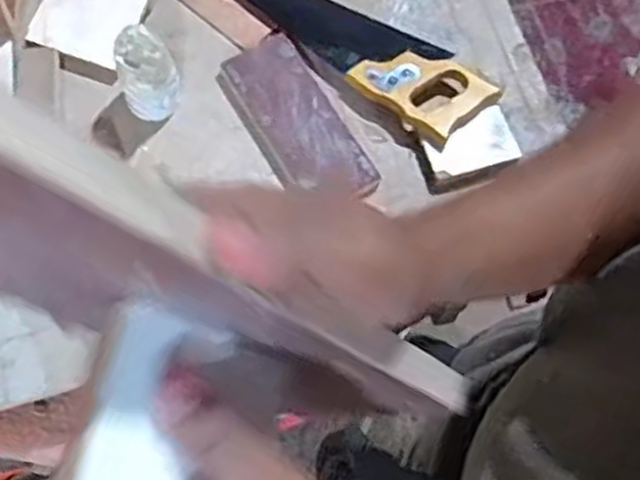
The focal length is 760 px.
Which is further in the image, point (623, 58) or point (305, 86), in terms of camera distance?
point (623, 58)

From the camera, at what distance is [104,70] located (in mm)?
889

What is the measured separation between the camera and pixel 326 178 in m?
0.85

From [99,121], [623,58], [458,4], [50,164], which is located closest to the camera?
[50,164]

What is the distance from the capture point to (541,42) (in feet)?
5.35

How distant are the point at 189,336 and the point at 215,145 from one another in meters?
0.61

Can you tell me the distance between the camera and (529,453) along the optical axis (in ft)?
1.27

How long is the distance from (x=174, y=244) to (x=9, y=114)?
6.1 centimetres

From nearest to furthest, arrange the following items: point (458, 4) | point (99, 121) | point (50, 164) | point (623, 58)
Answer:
point (50, 164), point (99, 121), point (458, 4), point (623, 58)

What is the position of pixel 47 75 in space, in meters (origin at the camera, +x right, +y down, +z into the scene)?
(-0.308, -0.187, 0.851)

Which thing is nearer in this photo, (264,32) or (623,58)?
(264,32)

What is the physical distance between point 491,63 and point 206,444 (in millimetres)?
756

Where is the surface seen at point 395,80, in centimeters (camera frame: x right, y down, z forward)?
(8.4, -18.1, 87.0)

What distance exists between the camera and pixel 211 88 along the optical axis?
883 mm

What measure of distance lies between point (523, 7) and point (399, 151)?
96.0cm

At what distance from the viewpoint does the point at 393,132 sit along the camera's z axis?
0.88 m

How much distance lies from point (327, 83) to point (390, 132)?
9.3 centimetres

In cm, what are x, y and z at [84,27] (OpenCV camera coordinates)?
(-27.8, -25.1, 88.9)

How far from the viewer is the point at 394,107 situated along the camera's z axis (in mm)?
864

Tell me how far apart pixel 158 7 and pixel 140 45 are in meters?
0.13

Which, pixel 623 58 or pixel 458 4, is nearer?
pixel 458 4

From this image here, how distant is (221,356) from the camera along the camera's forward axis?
286 mm

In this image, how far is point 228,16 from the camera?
92.5 cm
